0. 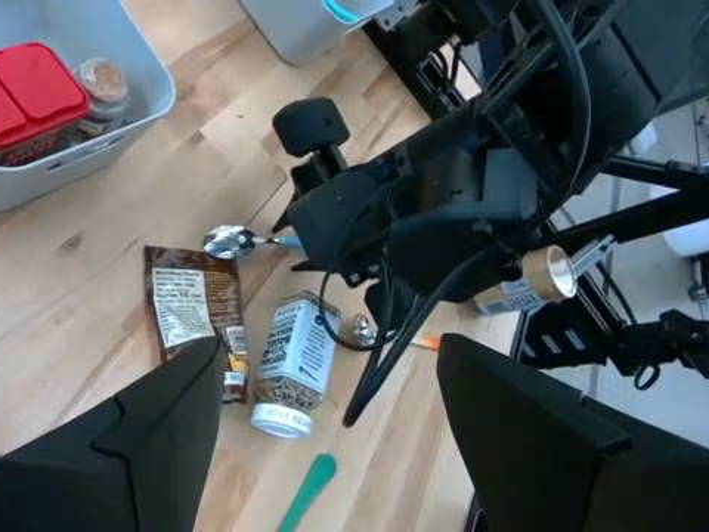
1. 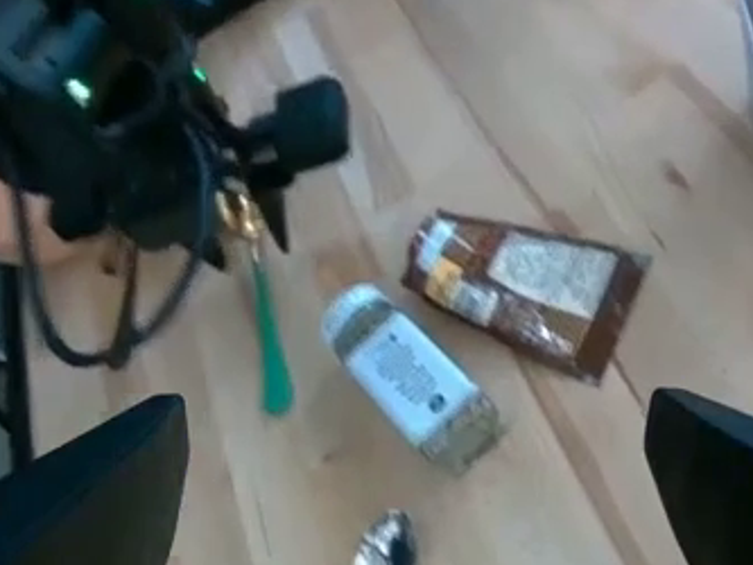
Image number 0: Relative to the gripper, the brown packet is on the left.
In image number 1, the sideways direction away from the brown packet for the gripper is left.
